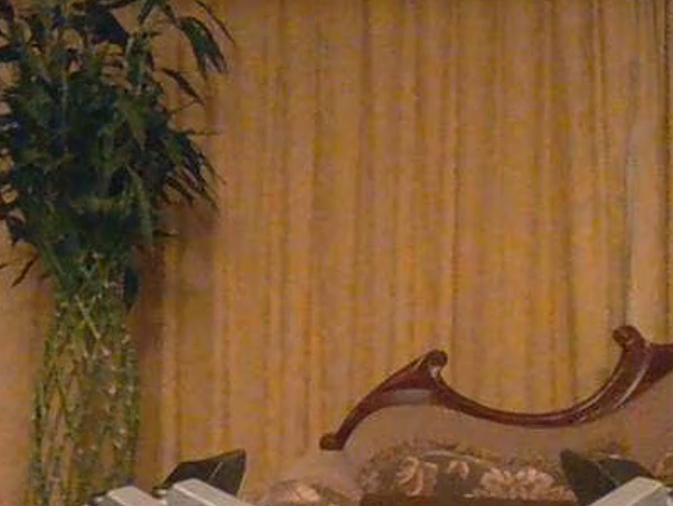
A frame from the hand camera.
Prompt: What's the range from the camera to the spot at pixel (215,251)?
Response: Close to 8.6 feet.

Prompt: Please tell me the depth of the tall potted plant as seen from the camera.
Response: Somewhere near 6.4 feet.

